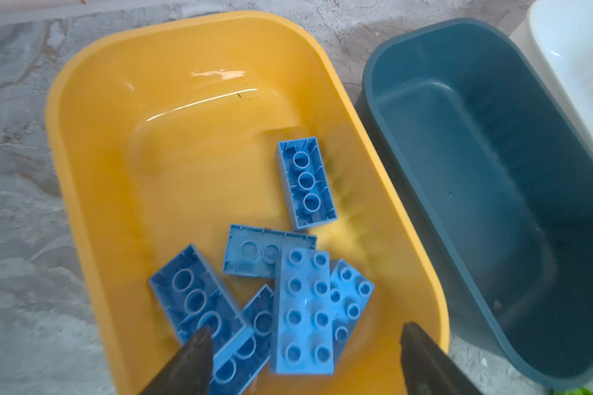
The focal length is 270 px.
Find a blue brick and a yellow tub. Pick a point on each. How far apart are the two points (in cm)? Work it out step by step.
Blue brick: at (297, 154), depth ~ 20.0 cm
Yellow tub: at (173, 106), depth ~ 20.9 cm
Gap across the image ~ 10.4 cm
Depth gap = 20.9 - 20.0 = 0.9 cm
Straight-line distance = sqrt(gap across the image**2 + depth gap**2) = sqrt(10.4**2 + 0.9**2) = 10.4 cm
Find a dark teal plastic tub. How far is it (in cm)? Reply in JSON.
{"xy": [534, 244], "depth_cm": 25.4}
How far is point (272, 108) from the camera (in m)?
0.231
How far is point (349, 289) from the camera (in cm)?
18.6
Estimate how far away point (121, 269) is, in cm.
14.1
